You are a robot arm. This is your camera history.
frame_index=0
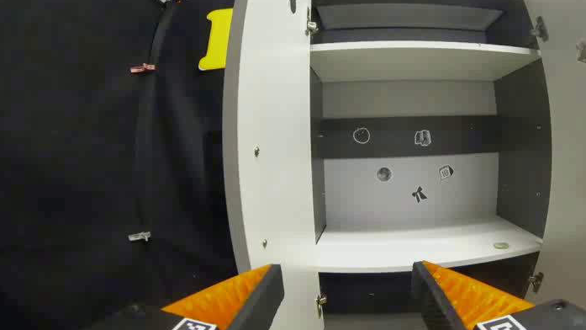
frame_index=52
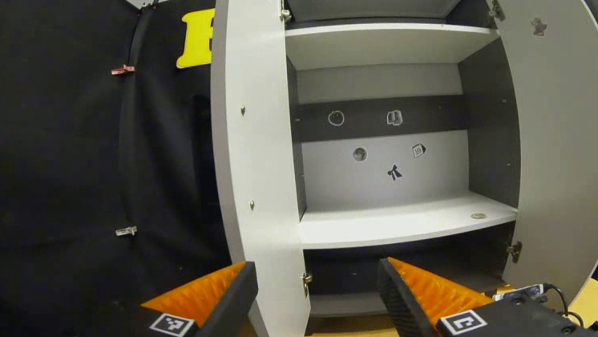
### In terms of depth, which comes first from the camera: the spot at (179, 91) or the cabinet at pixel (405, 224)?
The cabinet at pixel (405, 224).

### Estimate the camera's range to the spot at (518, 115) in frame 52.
37.9 cm.

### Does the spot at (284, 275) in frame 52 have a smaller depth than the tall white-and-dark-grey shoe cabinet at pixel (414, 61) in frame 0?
Yes.

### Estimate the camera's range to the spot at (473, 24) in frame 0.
53.5 cm.

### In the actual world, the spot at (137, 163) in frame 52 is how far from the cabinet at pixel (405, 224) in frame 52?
98.1 cm.

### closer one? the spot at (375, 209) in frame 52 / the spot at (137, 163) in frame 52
The spot at (375, 209) in frame 52.

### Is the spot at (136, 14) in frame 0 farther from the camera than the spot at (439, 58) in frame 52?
Yes.

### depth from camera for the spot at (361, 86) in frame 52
68.4 cm.

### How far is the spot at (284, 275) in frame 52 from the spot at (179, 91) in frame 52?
91.4 cm.

